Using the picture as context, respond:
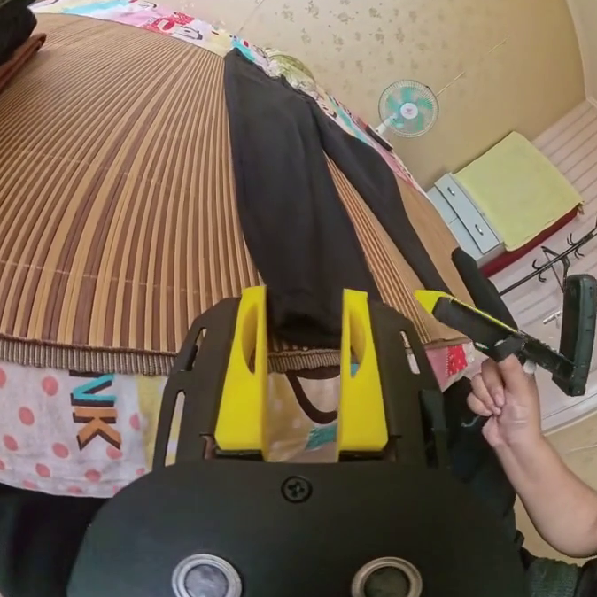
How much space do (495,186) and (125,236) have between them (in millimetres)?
2970

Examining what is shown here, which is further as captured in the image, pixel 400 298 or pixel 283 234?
pixel 400 298

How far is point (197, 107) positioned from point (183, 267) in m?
0.34

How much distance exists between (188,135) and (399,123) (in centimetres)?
177.5

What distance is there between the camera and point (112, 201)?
169 mm

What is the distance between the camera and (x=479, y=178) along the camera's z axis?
202.7cm

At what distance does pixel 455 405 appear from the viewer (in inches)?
17.61

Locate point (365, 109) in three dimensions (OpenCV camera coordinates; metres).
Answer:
(0.518, -1.497, 1.595)

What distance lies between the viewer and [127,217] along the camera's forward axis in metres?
0.17

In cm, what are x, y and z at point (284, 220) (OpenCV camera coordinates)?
(-1.7, -9.5, 29.7)

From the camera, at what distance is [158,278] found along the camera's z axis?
0.558ft

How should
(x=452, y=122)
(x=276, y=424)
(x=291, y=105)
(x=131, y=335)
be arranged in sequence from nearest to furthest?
(x=131, y=335)
(x=276, y=424)
(x=291, y=105)
(x=452, y=122)

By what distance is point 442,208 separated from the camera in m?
2.25

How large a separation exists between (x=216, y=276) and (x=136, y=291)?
0.225 feet

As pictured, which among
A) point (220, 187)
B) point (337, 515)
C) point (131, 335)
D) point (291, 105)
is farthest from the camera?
point (291, 105)

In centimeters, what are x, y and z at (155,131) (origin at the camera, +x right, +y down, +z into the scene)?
(-18.4, -21.0, 24.4)

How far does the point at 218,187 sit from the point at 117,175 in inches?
4.53

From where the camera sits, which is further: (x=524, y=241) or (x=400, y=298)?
(x=524, y=241)

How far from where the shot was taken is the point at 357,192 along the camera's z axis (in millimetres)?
559

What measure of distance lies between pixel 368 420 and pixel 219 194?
27.1 cm

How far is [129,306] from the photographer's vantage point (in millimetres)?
146

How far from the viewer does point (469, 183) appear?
6.886 ft
